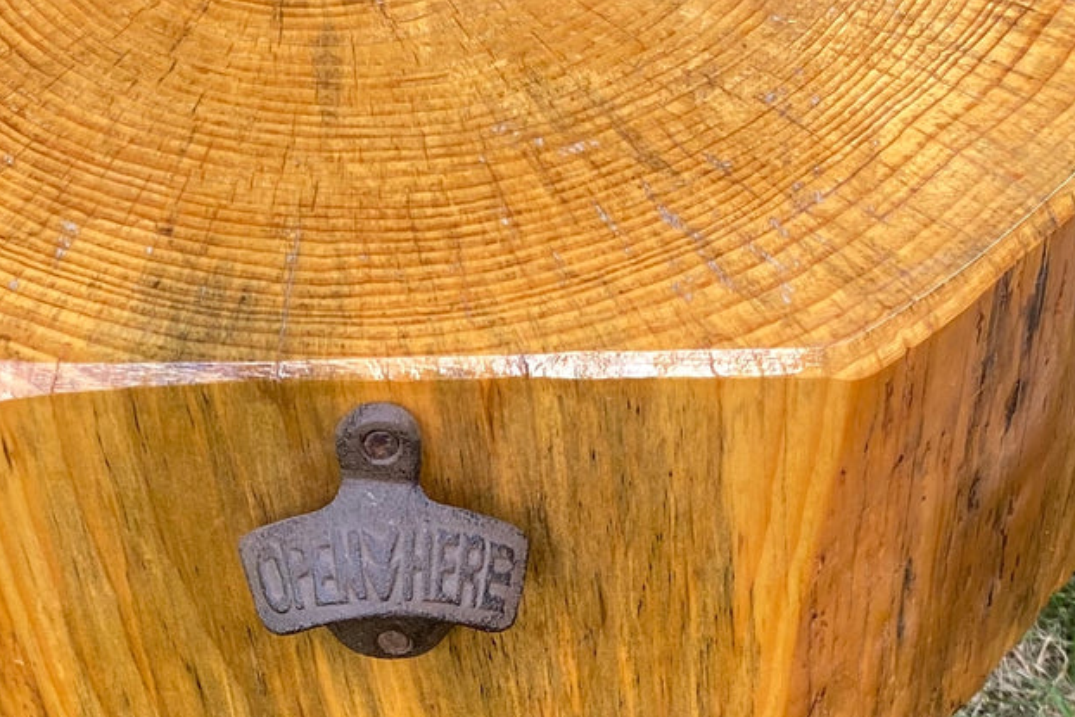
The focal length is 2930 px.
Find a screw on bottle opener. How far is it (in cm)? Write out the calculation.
Location: (384, 553)
Opposite edges: (244, 536), (527, 567)
Size in pixels = sqrt((527 - 244)^2 + (567 - 536)^2) = 285 px
Physical size ≈ 6.9 cm
Depth = focal length * physical size / size in pixels = 2930 * 6.9 / 285 = 70.9 cm
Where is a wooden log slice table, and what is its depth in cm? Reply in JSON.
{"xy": [417, 156], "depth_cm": 75.2}
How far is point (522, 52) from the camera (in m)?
0.780
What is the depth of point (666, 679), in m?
0.762
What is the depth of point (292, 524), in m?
0.716
